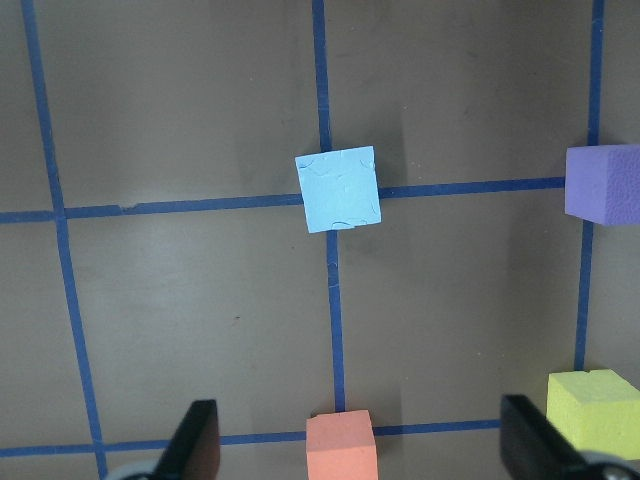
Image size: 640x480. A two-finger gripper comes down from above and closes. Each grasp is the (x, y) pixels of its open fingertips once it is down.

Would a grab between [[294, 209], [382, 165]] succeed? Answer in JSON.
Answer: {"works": true}

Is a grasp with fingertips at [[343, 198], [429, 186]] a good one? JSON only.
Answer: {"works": false, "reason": "finger_hits_object"}

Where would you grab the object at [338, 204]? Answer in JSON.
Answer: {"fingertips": [[290, 193], [384, 180]]}

